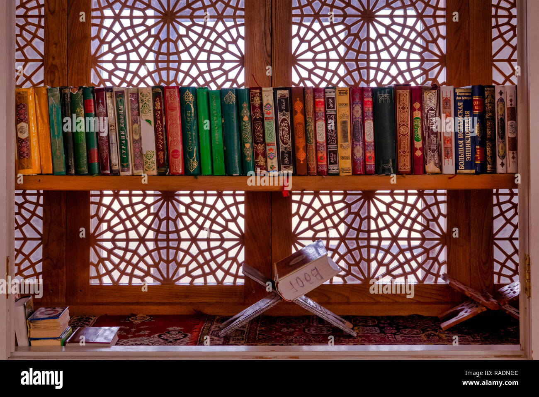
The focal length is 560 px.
Estimate the camera's range to the red book at pixel (403, 128).
a. 303 centimeters
b. 153 centimeters
Answer: b
Compute the norm of the vector from the red book at pixel (403, 128) to the maroon book at pixel (416, 132).
Answer: 4 centimeters
The green book at pixel (204, 130) is how far from the camera?
a. 75 centimeters
b. 312 centimeters
c. 153 centimeters
d. 37 centimeters
Answer: c
Please report the distance between the lens and the x-shaped wooden book rest at pixel (274, 302).
a. 85 centimeters
b. 158 centimeters
c. 294 centimeters
Answer: b
How far is the white book at pixel (147, 131) to the yellow book at pixel (26, 133)?
a. 7 centimeters
b. 32 centimeters
c. 15 centimeters
Answer: b
Which is closer to the camera if you compare the yellow book at pixel (26, 133) and the surface at (198, 212)?
a. the yellow book at pixel (26, 133)
b. the surface at (198, 212)
Answer: a
In three-dimensional space, how far apart are the green book at pixel (204, 130) and the x-shaped wooden book rest at pixel (274, 302)?
a. 87 centimeters
b. 52 centimeters
Answer: b
Estimate how far the surface at (198, 212) lies from the surface at (241, 180) in the physical scene.
a. 3 centimeters
b. 31 centimeters
c. 7 centimeters
d. 15 centimeters
Answer: b
